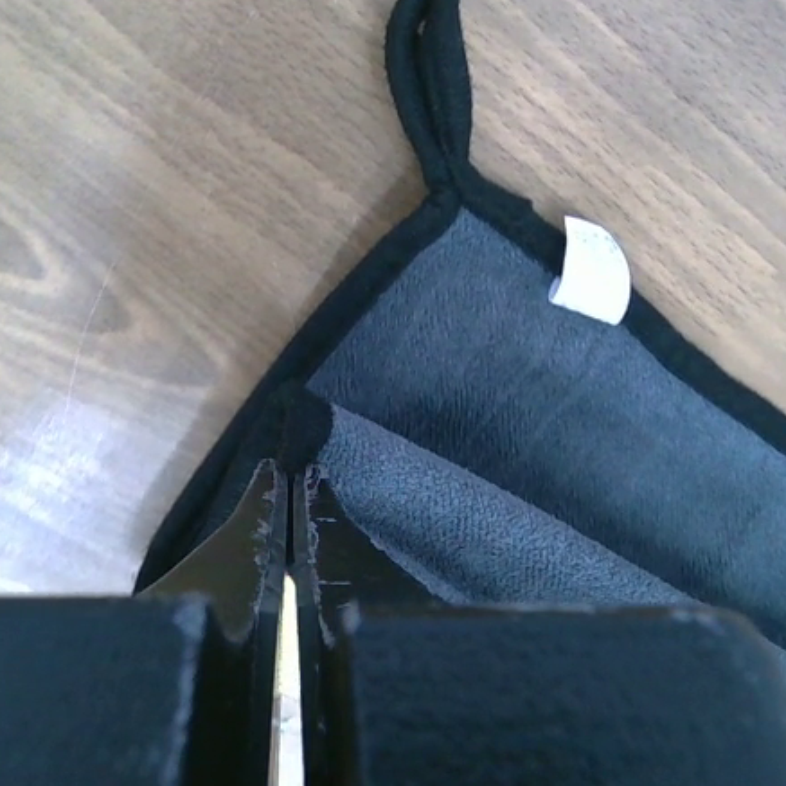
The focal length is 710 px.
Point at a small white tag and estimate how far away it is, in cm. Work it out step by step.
Position in the image: (594, 283)
Edges: (585, 313), (604, 230)
Size in the image = sqrt((604 - 585)^2 + (313 - 230)^2) = 85 px
Actual size: about 2.1 cm
Depth = focal length * actual size / size in the image = 710 * 2.1 / 85 = 17.5 cm
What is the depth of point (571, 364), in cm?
19.3
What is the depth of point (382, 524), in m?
0.181
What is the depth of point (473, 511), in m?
0.185
